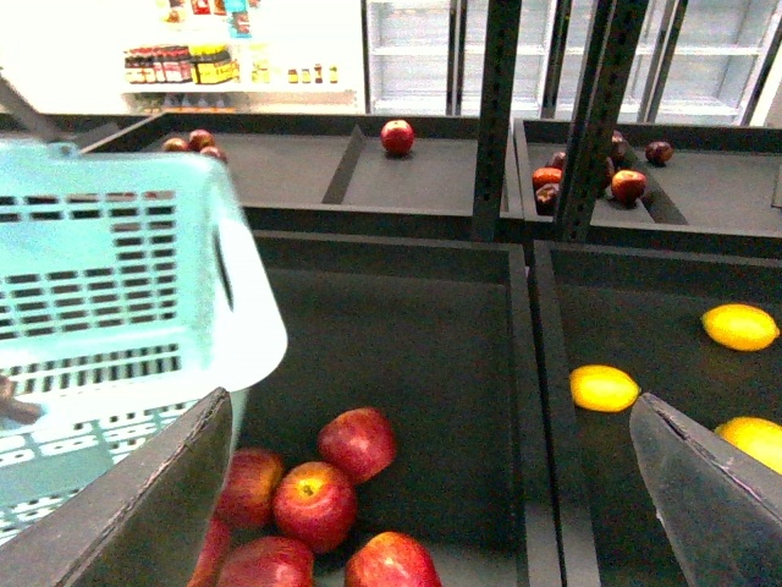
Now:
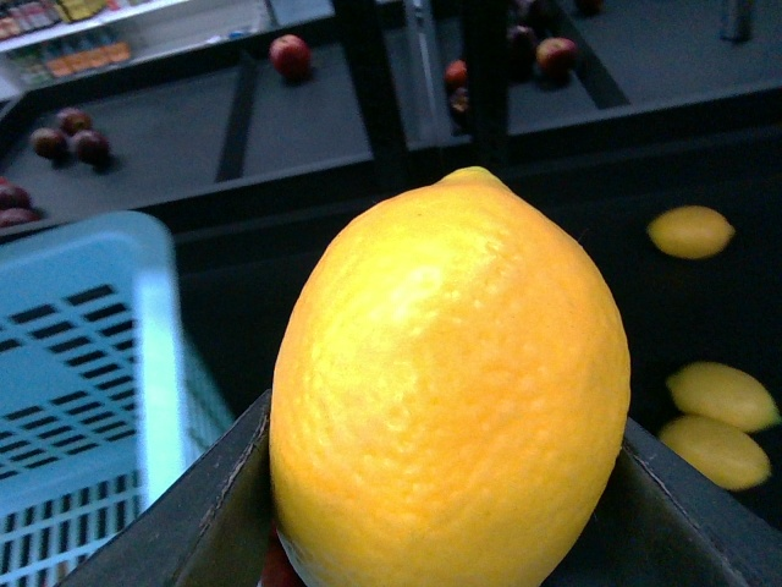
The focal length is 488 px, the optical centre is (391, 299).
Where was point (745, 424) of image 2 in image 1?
out of view
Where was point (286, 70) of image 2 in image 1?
[392, 145]
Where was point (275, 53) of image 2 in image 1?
[386, 131]
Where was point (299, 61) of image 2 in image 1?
[404, 141]
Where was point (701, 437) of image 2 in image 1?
hidden
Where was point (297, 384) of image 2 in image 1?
moved
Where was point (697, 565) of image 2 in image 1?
on the gripper
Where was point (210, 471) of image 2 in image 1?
on the gripper
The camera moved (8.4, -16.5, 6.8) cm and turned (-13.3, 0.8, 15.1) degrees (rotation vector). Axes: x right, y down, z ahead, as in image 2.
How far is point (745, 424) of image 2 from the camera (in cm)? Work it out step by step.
In image 1: out of view, so can't triangulate
Depth by eye ≈ 43.7 cm
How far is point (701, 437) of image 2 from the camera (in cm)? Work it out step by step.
In image 1: hidden, so can't triangulate
Depth by eye ≈ 43.4 cm
